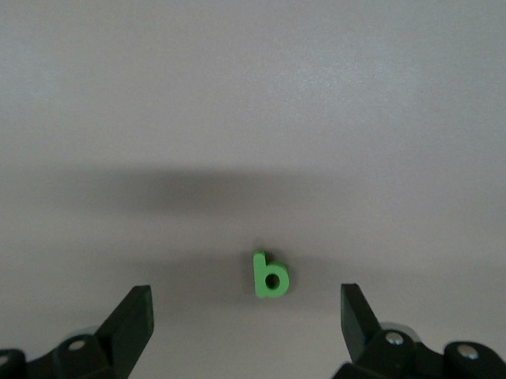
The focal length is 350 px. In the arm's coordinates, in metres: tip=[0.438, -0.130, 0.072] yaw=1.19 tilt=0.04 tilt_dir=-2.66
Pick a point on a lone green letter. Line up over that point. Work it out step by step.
Lone green letter: pixel (271, 274)
Where the gripper would land: (256, 240)
Error right in the picture ≈ 0.010 m
Error up in the picture ≈ -0.023 m
Picture right, in the arm's axes = (cos(yaw), sin(yaw)) = (cos(1.19), sin(1.19)) = (0.372, 0.928)
Picture up, in the arm's axes = (-sin(yaw), cos(yaw)) = (-0.928, 0.372)
Move = error right × picture right + error up × picture up = 0.010 × (0.372, 0.928) + (-0.023) × (-0.928, 0.372) = (0.025, 0.001) m
New position = tip + move = (0.438, -0.130) + (0.025, 0.001) = (0.463, -0.129) m
Distance to move = √(0.025² + 0.001²) = 0.025 m
Already lined up (within 0.02 m)? 0.025 ≥ 0.02, so no
